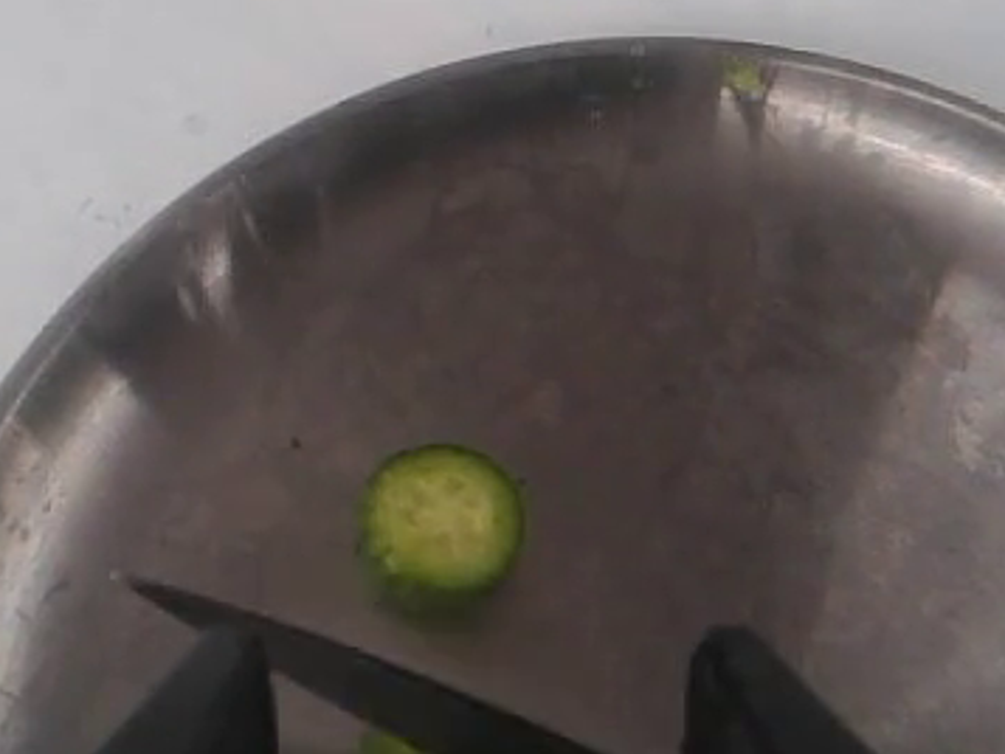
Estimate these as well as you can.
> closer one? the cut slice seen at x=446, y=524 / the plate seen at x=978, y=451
cut slice
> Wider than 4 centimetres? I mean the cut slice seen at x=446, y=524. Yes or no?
No
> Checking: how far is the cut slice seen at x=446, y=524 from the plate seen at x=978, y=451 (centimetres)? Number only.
10
